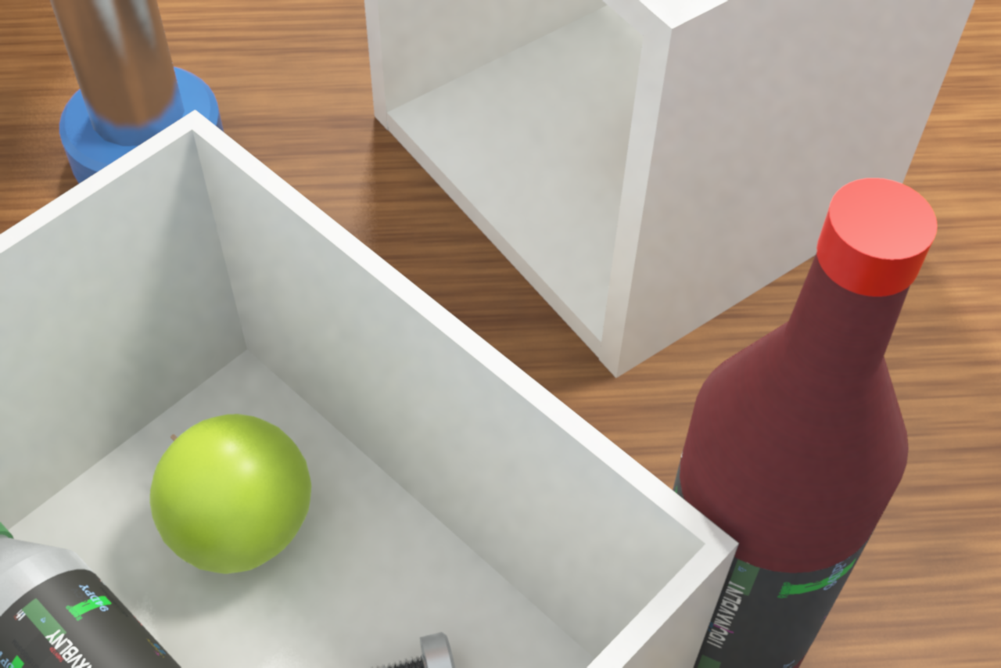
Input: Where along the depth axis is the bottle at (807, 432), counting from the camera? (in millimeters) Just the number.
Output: 419
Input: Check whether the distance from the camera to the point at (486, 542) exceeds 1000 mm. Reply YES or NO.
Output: NO.
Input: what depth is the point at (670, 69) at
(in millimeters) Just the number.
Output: 517
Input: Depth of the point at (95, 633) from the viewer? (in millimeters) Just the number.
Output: 529
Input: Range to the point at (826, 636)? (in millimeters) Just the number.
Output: 612
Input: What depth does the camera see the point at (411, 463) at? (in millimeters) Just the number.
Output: 619
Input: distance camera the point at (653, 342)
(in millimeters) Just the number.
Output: 693
